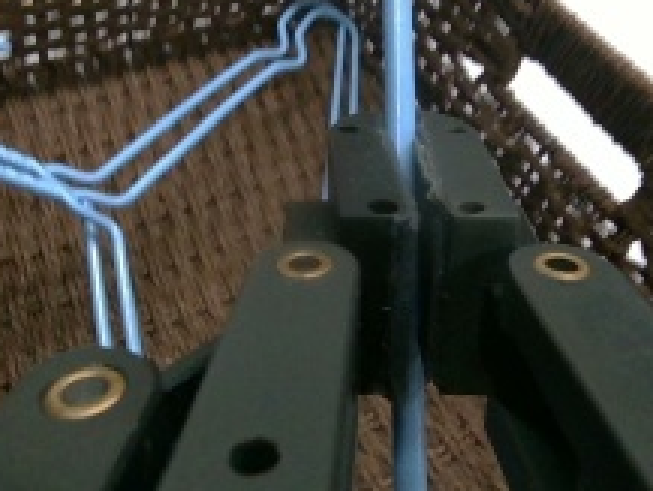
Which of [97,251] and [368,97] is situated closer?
[97,251]

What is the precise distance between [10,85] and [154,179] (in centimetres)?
10.6

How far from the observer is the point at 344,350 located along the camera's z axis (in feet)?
0.21

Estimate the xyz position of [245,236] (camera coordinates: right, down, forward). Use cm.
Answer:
(-3.7, -0.4, 30.0)

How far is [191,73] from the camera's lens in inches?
14.00

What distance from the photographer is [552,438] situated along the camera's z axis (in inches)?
3.03

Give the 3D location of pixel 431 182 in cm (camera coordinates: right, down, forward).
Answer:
(1.6, -0.9, 9.6)

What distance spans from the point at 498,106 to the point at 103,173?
0.18m

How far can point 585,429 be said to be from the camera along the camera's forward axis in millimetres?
60

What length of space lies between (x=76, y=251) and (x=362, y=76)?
188 mm

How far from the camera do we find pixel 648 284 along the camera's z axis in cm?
25.8

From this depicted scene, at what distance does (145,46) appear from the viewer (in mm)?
356

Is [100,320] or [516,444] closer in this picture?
[516,444]

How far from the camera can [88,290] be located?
0.27 m

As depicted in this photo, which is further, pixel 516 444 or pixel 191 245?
pixel 191 245

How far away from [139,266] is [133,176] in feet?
0.17

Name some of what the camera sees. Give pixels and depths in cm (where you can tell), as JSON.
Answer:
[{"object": "light-blue hanger", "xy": [395, 1]}, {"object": "brown wicker basket", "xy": [645, 227], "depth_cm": 25.4}]

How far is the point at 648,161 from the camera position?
24.4 centimetres
